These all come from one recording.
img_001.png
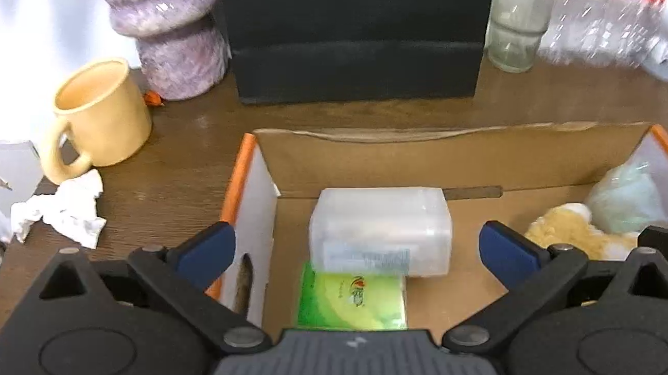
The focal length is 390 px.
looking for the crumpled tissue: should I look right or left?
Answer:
Left
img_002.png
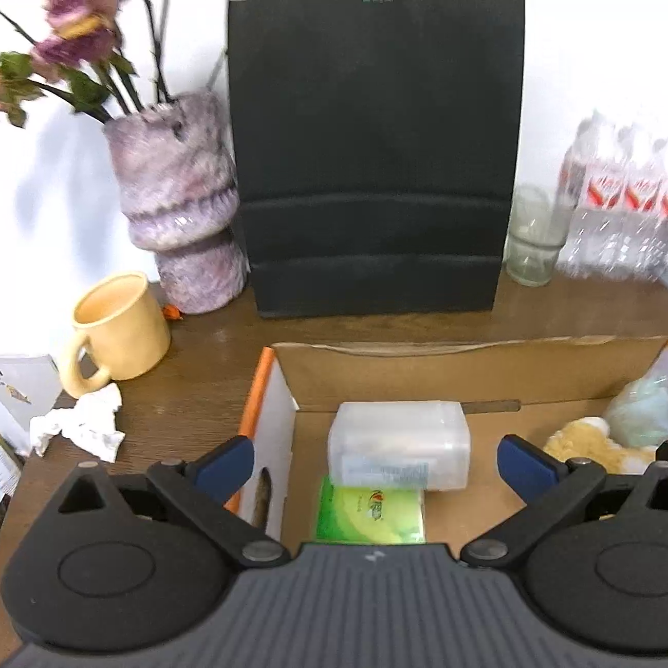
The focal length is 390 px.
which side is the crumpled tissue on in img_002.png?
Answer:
Left
